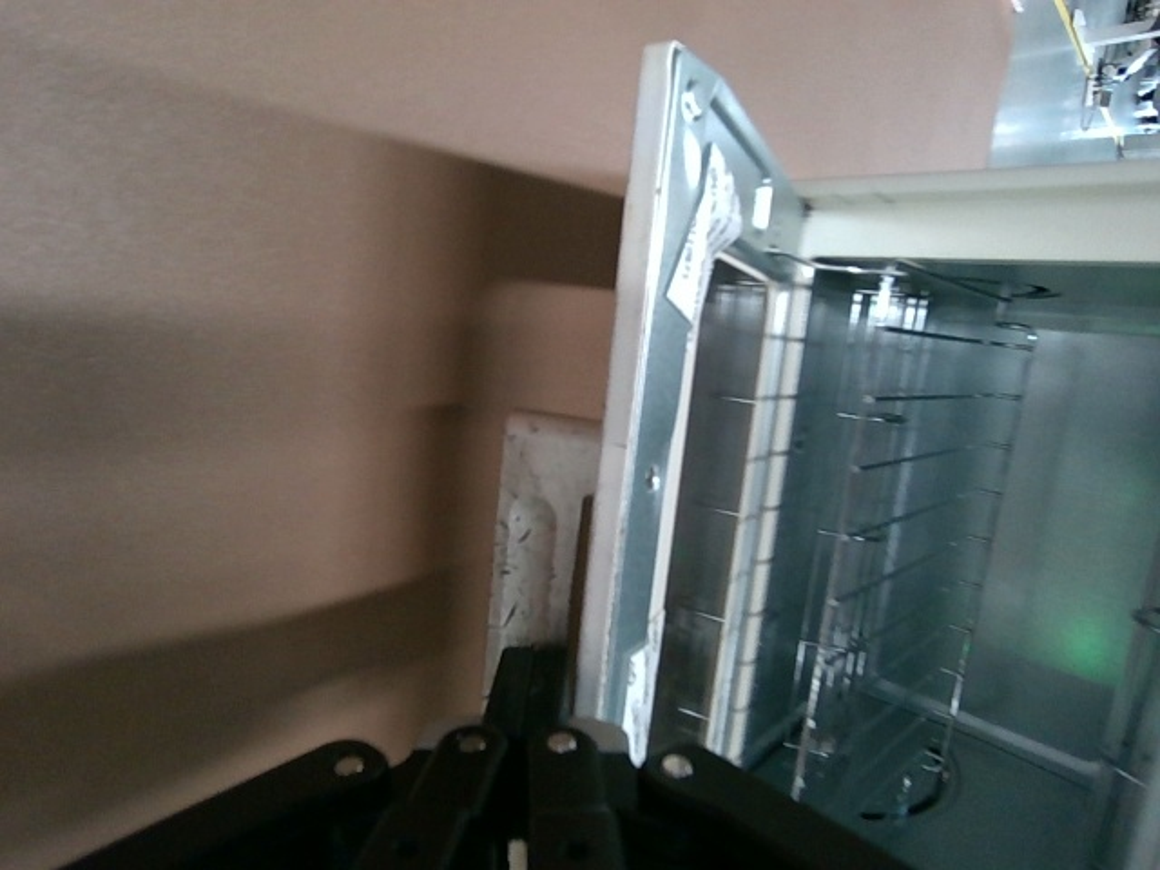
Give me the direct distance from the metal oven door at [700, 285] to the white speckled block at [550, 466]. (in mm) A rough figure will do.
About 51 mm
